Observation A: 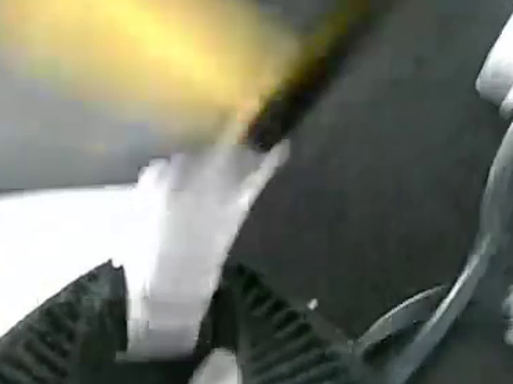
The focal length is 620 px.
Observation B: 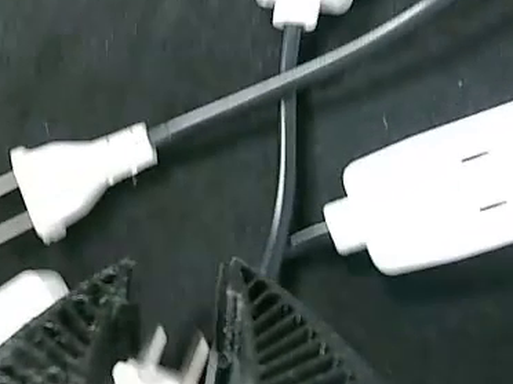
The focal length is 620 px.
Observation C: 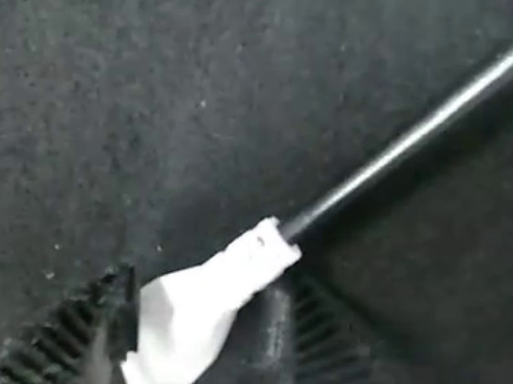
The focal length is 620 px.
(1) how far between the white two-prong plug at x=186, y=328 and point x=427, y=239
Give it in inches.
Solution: roughly 1.8 in
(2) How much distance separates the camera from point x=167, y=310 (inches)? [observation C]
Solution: The camera is 4.6 in from point x=167, y=310.
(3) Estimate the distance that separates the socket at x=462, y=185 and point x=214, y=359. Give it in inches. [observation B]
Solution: They're about 3.0 in apart.
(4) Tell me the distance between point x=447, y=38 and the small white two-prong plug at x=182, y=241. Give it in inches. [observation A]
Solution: Around 3.9 in, point to point.
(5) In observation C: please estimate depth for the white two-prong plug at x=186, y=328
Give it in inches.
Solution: Close to 4.6 in.
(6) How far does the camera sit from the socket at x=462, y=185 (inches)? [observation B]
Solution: The socket at x=462, y=185 sits about 5.7 in away.
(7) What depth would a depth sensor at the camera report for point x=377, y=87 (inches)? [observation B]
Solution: It's about 6.7 in away.
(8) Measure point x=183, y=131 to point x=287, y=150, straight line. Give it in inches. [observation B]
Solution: approx 1.2 in
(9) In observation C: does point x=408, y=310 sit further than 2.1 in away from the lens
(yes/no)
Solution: Yes
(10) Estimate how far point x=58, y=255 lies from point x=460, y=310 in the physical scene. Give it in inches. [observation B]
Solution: Roughly 4.3 in.
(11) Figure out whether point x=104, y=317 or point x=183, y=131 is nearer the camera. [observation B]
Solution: Closer: point x=104, y=317
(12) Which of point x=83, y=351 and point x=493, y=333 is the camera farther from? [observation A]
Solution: That would be point x=493, y=333.
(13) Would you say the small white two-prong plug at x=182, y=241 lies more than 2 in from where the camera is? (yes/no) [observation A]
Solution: Yes
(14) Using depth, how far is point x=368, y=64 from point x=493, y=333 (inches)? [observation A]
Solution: I'd say 2.8 in.
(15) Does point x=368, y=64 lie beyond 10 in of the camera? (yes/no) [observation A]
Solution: No
